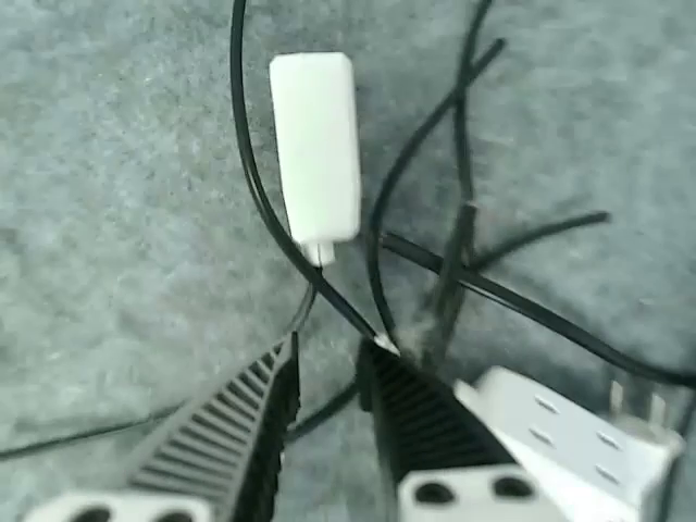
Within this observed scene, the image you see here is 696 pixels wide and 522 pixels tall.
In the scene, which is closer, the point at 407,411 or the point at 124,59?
the point at 407,411

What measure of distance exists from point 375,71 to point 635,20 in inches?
2.67

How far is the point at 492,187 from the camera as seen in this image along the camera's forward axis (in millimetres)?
139

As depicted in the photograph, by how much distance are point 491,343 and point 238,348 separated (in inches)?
3.01

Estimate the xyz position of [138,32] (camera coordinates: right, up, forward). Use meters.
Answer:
(-0.051, 0.058, 0.128)

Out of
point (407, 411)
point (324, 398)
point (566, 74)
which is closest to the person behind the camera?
point (407, 411)

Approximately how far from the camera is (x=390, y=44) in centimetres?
13.1

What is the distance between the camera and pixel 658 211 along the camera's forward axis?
139 millimetres

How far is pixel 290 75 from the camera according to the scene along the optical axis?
11.9 centimetres

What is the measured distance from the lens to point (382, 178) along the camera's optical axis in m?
0.141

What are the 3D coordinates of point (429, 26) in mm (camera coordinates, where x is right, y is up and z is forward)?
(24, 59, 129)

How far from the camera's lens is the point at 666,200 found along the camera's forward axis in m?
0.139

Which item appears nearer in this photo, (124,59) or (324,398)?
(124,59)

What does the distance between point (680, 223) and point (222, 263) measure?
0.131 metres

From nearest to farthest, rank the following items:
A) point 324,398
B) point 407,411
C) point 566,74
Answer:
point 407,411 → point 566,74 → point 324,398

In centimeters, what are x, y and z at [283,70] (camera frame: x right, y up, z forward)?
(-1.3, 4.5, 11.9)

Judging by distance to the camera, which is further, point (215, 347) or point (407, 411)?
point (215, 347)

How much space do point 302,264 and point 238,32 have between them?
0.210 ft

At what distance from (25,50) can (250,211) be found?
0.232 feet

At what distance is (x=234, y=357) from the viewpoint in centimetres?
14.9

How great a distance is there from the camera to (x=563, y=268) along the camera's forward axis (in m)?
0.144

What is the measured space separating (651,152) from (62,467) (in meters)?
0.195

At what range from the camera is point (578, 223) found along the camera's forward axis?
0.460 ft
